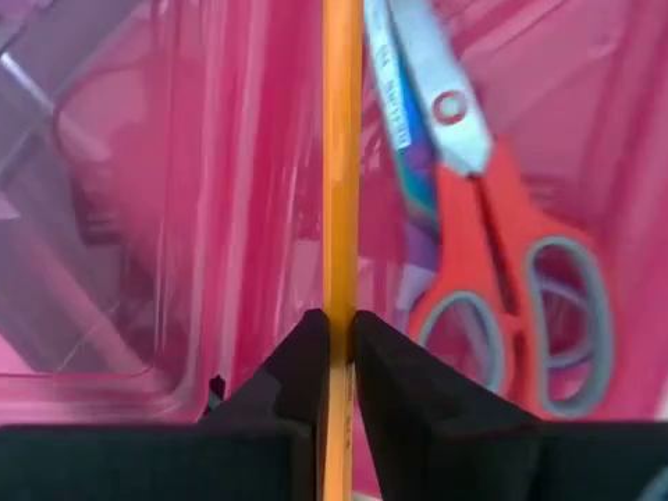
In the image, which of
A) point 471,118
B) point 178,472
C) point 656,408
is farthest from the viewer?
point 656,408

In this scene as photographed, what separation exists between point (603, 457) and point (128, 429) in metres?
0.038

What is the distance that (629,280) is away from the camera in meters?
0.166

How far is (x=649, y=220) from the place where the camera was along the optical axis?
162 mm

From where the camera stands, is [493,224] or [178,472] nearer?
[178,472]

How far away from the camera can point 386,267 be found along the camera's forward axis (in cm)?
16.6

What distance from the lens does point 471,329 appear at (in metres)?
0.156

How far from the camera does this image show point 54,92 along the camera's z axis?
0.161m

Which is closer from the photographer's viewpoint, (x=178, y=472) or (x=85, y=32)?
(x=178, y=472)

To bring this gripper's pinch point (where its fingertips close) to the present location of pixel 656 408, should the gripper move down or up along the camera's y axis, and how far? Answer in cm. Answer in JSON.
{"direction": "down", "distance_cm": 3.8}

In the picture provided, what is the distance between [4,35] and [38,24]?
13mm

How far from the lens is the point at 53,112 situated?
0.535 ft

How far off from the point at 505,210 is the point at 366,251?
0.159 ft

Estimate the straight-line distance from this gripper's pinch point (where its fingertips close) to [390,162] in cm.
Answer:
7.6

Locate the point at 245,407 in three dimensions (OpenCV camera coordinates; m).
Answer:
(-0.012, 0.022, 0.062)

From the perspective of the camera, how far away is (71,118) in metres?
0.163

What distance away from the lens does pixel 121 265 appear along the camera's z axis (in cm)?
17.4

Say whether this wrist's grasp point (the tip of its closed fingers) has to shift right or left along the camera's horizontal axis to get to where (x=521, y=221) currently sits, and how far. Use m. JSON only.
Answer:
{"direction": "right", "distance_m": 0.058}

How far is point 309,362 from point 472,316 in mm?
91

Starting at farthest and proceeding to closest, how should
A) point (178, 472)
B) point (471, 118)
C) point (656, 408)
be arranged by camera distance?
point (656, 408) > point (471, 118) > point (178, 472)

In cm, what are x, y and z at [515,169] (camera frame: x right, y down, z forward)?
(5.8, -2.6, 15.0)

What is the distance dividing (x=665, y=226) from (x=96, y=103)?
0.207 m

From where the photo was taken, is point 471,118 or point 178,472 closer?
point 178,472

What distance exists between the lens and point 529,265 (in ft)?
0.496

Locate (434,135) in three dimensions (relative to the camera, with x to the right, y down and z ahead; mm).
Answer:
(33, -39, 154)

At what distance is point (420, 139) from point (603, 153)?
0.063 meters

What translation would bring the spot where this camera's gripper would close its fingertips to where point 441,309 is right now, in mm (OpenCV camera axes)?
(34, 0, 46)
